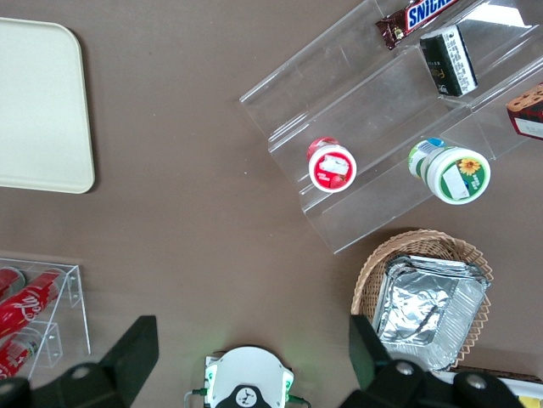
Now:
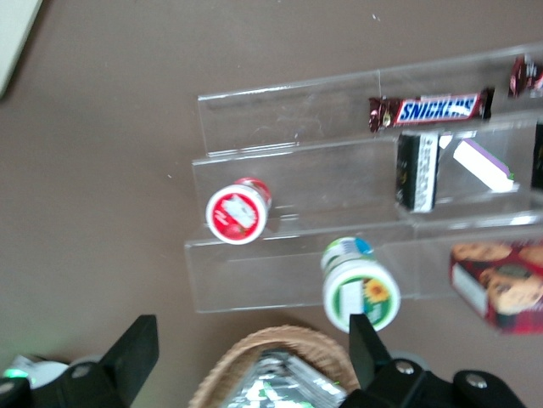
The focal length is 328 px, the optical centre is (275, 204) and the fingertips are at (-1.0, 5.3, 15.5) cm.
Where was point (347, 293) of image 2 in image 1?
[449, 178]
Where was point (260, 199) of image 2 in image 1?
[344, 148]
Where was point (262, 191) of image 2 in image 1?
[336, 143]
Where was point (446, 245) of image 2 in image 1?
[499, 106]
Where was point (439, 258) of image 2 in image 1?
[499, 119]
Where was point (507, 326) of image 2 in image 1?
out of view
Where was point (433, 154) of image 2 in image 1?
[458, 42]
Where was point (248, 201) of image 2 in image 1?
[336, 154]
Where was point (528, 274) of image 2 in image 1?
out of view
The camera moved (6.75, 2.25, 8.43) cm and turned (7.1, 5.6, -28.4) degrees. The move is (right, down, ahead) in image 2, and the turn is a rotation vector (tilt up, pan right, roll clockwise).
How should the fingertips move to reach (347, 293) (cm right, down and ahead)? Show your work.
In image 1: (449, 178)
Lens distortion: small
With the camera's turn undone = (449, 178) rotated by (-7.1, -5.6, 28.4) degrees = (395, 293)
Parallax in x = 395 − 347 = 48 px
Pixels from centre = 395 − 275 = 120 px
Depth = (focal length × move right − pixels from centre × move ahead) ÷ parallax = (328 × 6.75 − 120 × 8.43) ÷ 48 = (2214 − 1011.6) ÷ 48 = 1202.4 ÷ 48 = 25.1 cm
Right of the camera = (x − centre x) × depth ÷ focal length = (347 − 275) × 25.1 ÷ 328 = 5.5 cm
Down from the camera = (y − centre y) × depth ÷ focal length = (293 − 204) × 25.1 ÷ 328 = 6.8 cm
From the fingertips = (right, down, depth) − fingertips = (5.5, 6.8, 25.1) − (-1.0, 5.3, 15.5) = (6.5, 1.5, 9.6) cm
Between the fingers? no
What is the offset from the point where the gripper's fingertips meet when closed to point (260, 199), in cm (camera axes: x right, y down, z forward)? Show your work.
In image 1: (344, 148)
Lens distortion: small
With the camera's turn undone = (344, 148) rotated by (-7.1, -5.6, 28.4) degrees = (320, 219)
Parallax in x = 320 − 260 = 60 px
Pixels from centre = 320 − 275 = 45 px
Depth = (focal length × move right − pixels from centre × move ahead) ÷ parallax = (328 × 6.75 − 45 × 8.43) ÷ 60 = (2214 − 379.35) ÷ 60 = 1834.65 ÷ 60 = 30.6 cm
Right of the camera = (x − centre x) × depth ÷ focal length = (260 − 275) × 30.6 ÷ 328 = -1.4 cm
Down from the camera = (y − centre y) × depth ÷ focal length = (199 − 204) × 30.6 ÷ 328 = -0.5 cm
From the fingertips = (right, down, depth) − fingertips = (-1.4, -0.5, 30.6) − (-1.0, 5.3, 15.5) = (-0.4, -5.8, 15.1) cm
Between the fingers? no
